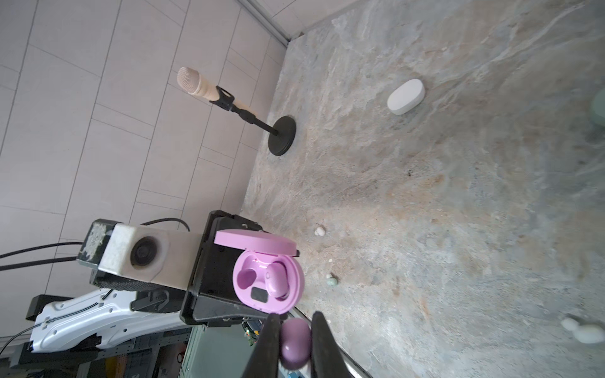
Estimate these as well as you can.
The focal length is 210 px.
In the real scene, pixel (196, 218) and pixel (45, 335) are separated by forty-four centimetres, point to point.
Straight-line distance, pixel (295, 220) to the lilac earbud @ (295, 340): forty-seven centimetres.
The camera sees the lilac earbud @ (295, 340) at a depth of eight centimetres.
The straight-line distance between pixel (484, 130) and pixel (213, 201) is seventy-four centimetres.
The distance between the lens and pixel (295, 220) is fifty-five centimetres.
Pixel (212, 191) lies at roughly seventy-six centimetres from the camera.
